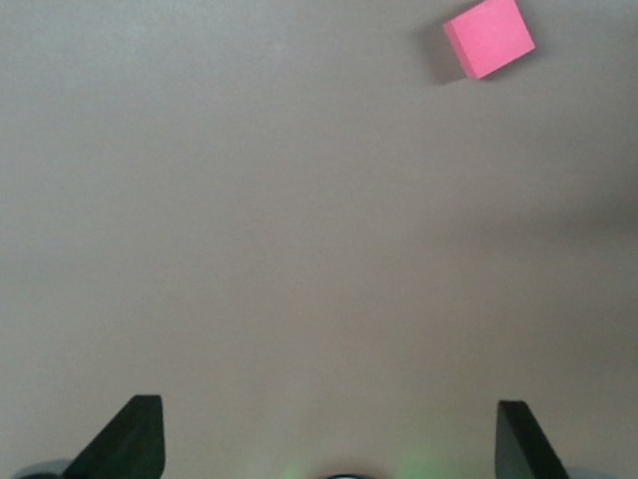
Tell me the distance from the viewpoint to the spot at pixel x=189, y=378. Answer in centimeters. 71.0
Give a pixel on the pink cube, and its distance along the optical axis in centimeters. x=489, y=34, 49.9cm
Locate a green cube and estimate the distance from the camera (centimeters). Not visible.
